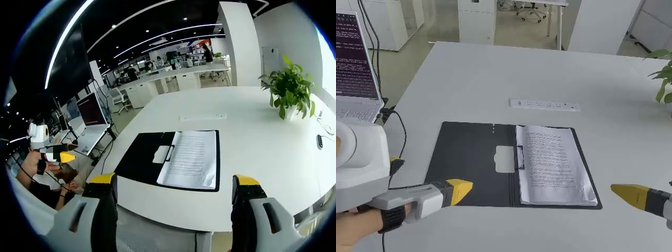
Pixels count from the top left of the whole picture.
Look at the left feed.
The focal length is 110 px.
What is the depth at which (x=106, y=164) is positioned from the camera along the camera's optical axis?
1.830 feet

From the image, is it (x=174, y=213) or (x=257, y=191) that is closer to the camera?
(x=257, y=191)

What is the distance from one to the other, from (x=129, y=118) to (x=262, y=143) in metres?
2.846

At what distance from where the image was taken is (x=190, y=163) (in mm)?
408

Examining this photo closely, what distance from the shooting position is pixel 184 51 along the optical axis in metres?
4.272

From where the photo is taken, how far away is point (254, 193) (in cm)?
7.7

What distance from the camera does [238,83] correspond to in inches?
88.41

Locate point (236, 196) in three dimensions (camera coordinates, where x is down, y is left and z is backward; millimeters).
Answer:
(85, -81, -93)

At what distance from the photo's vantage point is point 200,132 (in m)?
0.539

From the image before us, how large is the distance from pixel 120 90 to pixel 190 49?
3599 millimetres

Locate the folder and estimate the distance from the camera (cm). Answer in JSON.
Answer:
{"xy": [140, 155], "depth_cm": 54.5}

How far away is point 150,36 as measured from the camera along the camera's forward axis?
12.636ft

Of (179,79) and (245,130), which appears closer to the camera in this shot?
(245,130)

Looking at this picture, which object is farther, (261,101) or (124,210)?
(261,101)

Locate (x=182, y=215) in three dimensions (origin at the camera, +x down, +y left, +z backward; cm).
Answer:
(27.8, -4.0, -25.8)

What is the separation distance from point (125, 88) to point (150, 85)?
2.523ft

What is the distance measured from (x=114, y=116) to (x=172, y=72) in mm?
2316

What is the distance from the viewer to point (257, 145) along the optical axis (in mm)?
363
